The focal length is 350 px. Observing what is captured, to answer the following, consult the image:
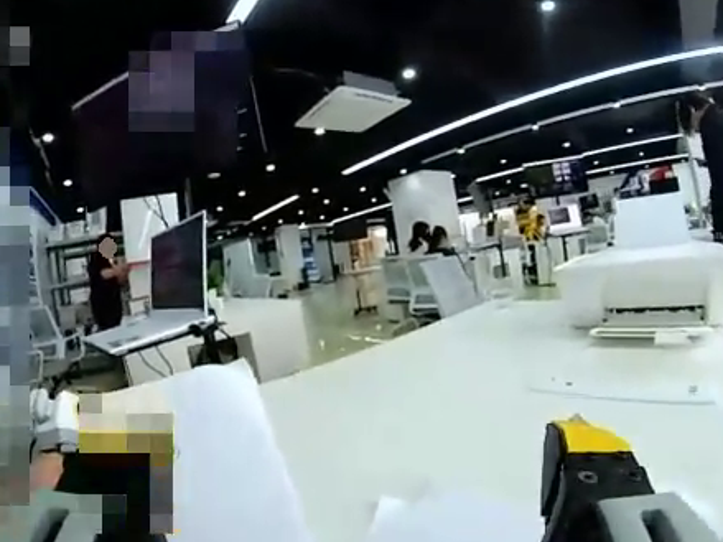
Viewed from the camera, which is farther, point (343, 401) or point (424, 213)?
point (424, 213)

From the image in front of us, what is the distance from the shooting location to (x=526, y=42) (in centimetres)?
260.6

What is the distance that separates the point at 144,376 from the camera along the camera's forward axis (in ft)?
4.90

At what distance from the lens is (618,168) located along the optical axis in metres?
4.85

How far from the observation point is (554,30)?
7.716 feet

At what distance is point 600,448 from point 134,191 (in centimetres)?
102.1

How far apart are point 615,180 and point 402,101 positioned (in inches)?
176.48

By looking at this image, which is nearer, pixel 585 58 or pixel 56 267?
pixel 585 58

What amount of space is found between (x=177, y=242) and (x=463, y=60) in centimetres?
341.6

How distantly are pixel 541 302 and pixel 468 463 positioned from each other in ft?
2.68

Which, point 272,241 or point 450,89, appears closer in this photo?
point 450,89

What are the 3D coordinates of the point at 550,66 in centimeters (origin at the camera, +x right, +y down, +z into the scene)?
(216.9, -231.6, 300.8)

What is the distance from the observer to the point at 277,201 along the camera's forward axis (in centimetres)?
521.2

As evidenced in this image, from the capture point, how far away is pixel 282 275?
5.28m

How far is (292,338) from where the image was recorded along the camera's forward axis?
2.21 meters

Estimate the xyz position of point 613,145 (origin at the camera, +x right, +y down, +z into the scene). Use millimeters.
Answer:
(4466, -2199, 4639)

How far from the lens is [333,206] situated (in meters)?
5.45

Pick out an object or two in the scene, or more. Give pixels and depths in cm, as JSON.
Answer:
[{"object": "table", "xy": [485, 364], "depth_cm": 58.9}, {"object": "white sheet", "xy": [246, 529], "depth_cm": 22.4}, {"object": "white printer", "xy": [646, 282], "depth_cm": 52.0}, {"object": "single flat sheet", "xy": [625, 391], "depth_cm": 34.6}]
